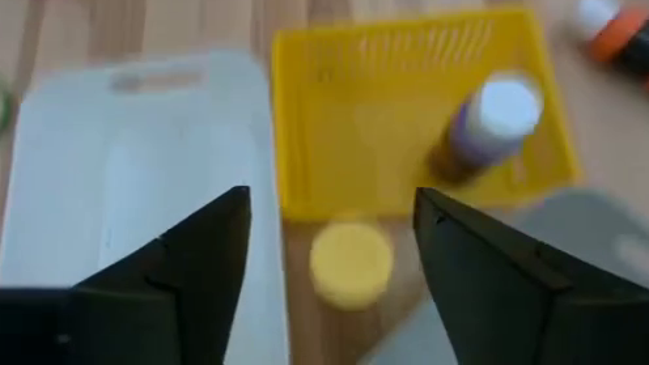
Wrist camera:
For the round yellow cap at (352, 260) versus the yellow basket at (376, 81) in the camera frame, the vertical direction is down.
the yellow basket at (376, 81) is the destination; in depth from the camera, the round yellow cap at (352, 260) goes farther
